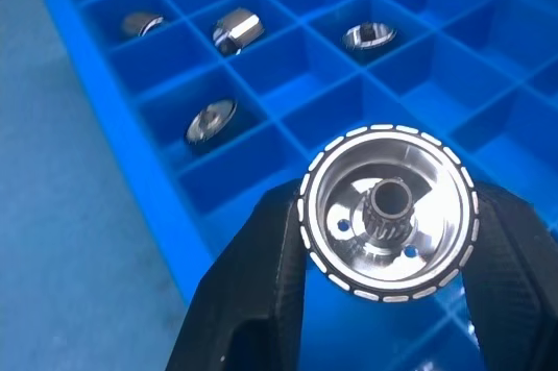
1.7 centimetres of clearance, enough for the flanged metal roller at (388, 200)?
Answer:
No.
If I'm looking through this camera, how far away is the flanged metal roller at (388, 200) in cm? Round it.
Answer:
Approximately 9 centimetres.
